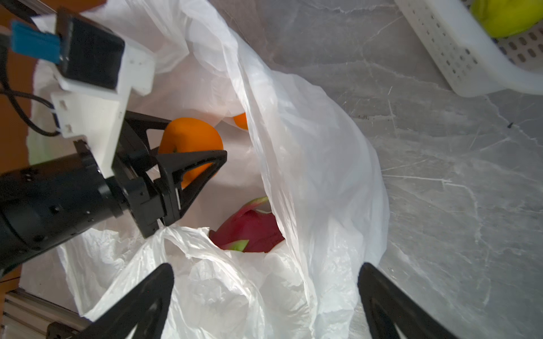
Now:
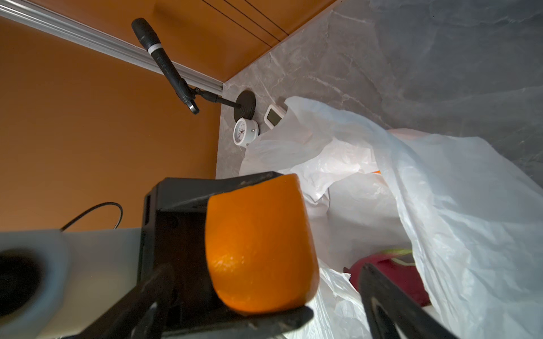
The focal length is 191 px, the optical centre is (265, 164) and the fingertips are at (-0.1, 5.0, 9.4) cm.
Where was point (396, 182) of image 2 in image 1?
[245, 90]
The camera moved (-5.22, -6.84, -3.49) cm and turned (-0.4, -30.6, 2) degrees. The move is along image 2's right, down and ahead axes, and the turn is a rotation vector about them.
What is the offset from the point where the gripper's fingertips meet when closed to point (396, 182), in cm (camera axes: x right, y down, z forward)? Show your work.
In image 1: (245, 90)
Lens distortion: small
Corrected for the turn = (245, 90) rotated by (0.4, 30.6, -2) degrees = (350, 81)
Shift in y = 81 - 182 = -101 px
Pixels from centre = 81 - 164 = -83 px
Depth = (focal length · move down - pixels from centre · move ahead) / shift = (191 · (-6.84) - (-83) · (-3.49)) / (-101) = (-1306.44 - 289.67) / (-101) = -1596.11 / (-101) = 15.8 cm
Right of the camera = (x - centre x) · depth / focal length = (396 - 265) · 15.8 / 191 = 10.8 cm
Down from the camera = (y - centre y) · depth / focal length = (182 - 164) · 15.8 / 191 = 1.5 cm
From the fingertips = (right, down, depth) - fingertips = (10.8, 1.5, 15.8) - (-0.1, 5.0, 9.4) = (10.9, -3.5, 6.4) cm
Would closing now pinch that exact spot? no
